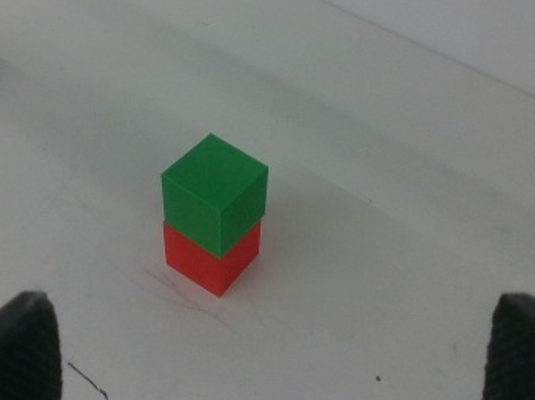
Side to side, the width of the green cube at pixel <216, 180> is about 6.9 centimetres.
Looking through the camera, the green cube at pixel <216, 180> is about 45.2 centimetres away.
